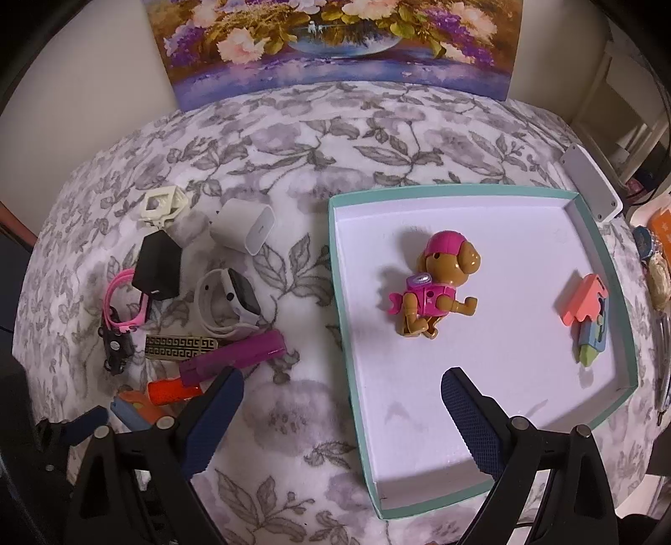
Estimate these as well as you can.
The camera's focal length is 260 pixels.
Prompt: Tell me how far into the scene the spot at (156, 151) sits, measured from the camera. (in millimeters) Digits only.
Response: 286

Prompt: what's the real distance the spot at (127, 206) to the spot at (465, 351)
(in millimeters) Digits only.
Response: 427

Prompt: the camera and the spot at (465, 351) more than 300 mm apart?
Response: No

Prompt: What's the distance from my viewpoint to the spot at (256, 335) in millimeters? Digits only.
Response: 171

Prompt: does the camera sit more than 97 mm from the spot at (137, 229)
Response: Yes

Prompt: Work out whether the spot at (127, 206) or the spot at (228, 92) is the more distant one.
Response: spot at (228, 92)

